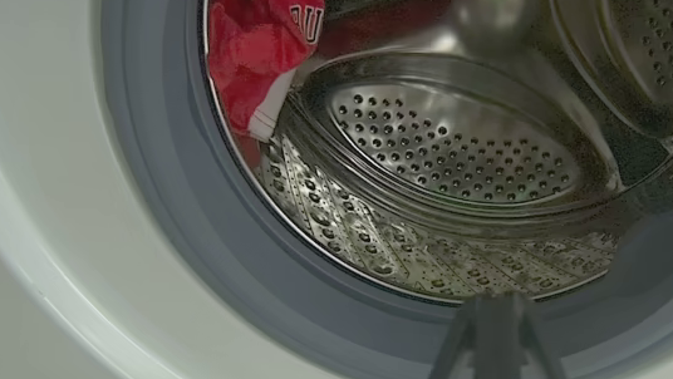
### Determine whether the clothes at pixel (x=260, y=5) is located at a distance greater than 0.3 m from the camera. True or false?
True.

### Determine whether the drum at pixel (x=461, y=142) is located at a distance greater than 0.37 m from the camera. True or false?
True.

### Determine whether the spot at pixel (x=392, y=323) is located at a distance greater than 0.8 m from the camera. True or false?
False.

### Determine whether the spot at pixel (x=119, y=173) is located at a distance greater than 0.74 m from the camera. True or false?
False.

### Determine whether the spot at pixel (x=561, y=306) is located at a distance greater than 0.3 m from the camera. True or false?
True.

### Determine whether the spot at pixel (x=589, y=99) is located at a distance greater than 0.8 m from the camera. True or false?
False.

